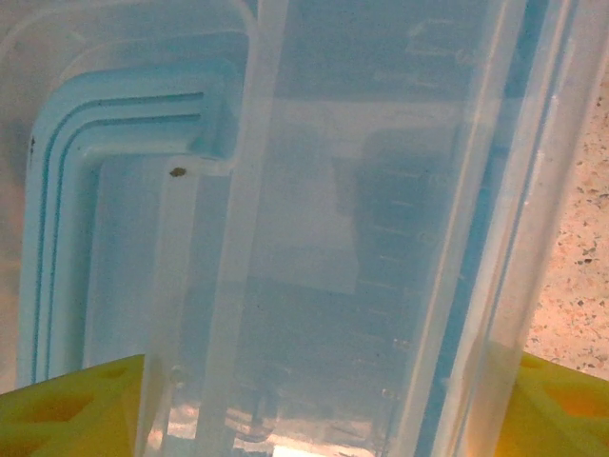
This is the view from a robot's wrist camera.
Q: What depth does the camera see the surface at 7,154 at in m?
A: 0.247 meters
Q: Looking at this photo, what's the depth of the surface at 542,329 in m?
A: 0.178 meters
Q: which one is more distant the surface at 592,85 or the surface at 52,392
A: The surface at 592,85
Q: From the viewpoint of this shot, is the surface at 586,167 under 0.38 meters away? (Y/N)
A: Y
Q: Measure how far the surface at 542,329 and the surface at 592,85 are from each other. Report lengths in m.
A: 0.114 meters
